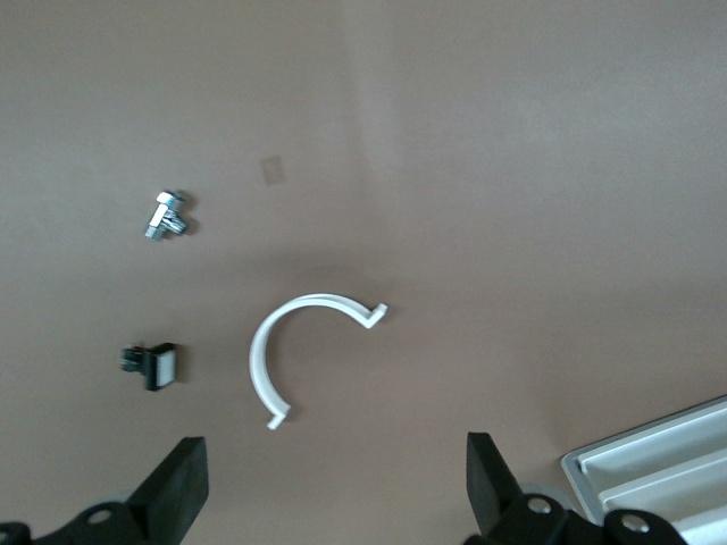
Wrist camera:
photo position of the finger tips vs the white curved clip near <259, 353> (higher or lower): lower
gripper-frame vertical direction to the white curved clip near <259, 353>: down
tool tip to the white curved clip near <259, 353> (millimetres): 362
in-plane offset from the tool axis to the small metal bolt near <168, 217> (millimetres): left by 210 / up by 100
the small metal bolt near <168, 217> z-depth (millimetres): 486
